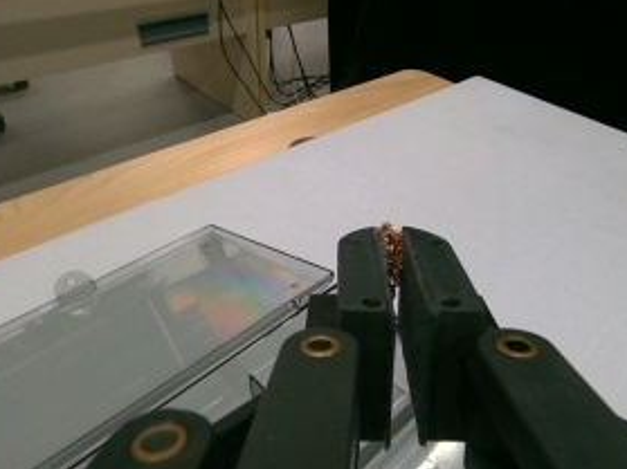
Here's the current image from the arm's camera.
Give the depth of the open lid at (x=91, y=344) relative to the camera. Use millimetres. Number only.
255
Where along the depth axis is the point at (x=138, y=50), counting from the camera (millimetres)? Number only.
1300
Find the distance between the point at (x=153, y=115) and the camera. Use millimetres. Number only.
1764
At what distance from the camera does the point at (x=349, y=39) appear (millimetres)? Number only.
1304
Note to self: check how much farther the point at (x=12, y=16) is from the camera than the point at (x=360, y=117). Use millimetres. Number only.
574
For the log: distance between the open lid at (x=91, y=344) and the point at (x=3, y=245) (millimetres)? Number only.
135
